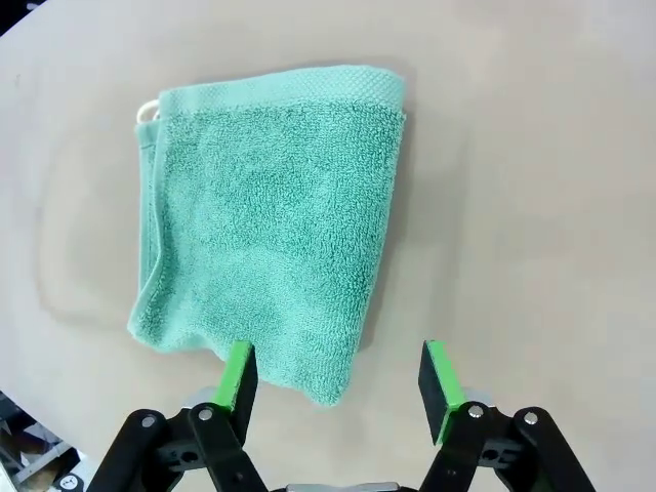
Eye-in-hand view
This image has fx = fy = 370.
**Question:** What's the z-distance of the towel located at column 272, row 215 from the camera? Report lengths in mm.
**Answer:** 203 millimetres

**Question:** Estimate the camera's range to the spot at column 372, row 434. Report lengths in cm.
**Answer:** 24 centimetres

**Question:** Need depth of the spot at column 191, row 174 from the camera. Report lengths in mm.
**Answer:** 222 millimetres

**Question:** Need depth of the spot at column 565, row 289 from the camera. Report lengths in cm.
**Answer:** 19 centimetres

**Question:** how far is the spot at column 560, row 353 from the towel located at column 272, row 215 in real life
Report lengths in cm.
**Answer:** 19 centimetres

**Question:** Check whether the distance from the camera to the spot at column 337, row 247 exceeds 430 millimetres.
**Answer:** No

